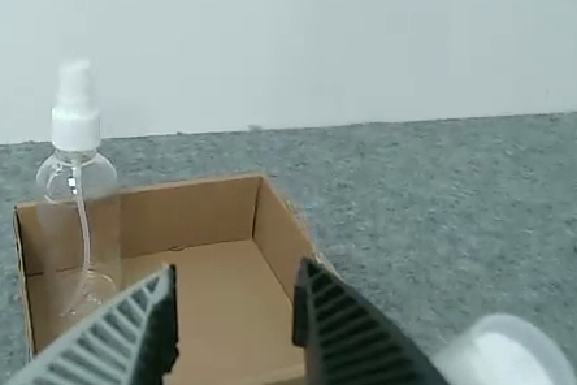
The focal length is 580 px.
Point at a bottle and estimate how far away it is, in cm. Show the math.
Location: (78, 208)
Edge pixels: (39, 189), (117, 186)
Span in pixels = sqrt((117 - 39)**2 + (189 - 186)**2) = 78 px
True span ~ 3.8 cm
Distance = focal length * true span / span in pixels = 580 * 3.8 / 78 = 28.3 cm
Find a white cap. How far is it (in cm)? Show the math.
Location: (76, 115)
Edge pixels: (76, 60), (76, 151)
Span in pixels = 151 - 60 = 91 px
True span ~ 4.2 cm
Distance = focal length * true span / span in pixels = 580 * 4.2 / 91 = 26.8 cm
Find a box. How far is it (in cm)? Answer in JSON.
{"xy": [234, 241], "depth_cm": 40.2}
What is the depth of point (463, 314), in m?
0.371
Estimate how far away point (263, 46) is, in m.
0.500
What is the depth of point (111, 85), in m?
0.479
